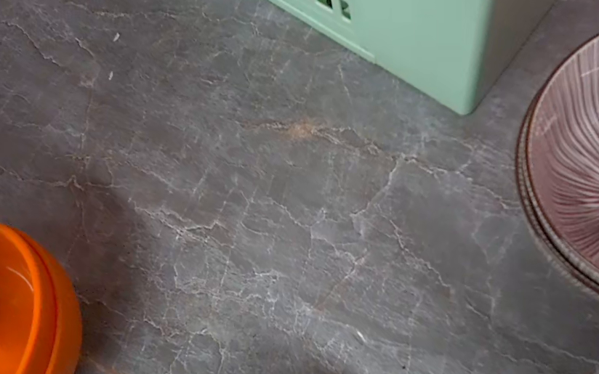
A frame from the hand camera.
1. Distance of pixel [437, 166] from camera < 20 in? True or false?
true
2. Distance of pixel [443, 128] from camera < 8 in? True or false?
false
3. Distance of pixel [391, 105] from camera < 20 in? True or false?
true
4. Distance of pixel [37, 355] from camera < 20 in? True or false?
true
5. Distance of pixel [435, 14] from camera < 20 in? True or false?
true
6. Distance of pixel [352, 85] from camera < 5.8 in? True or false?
false
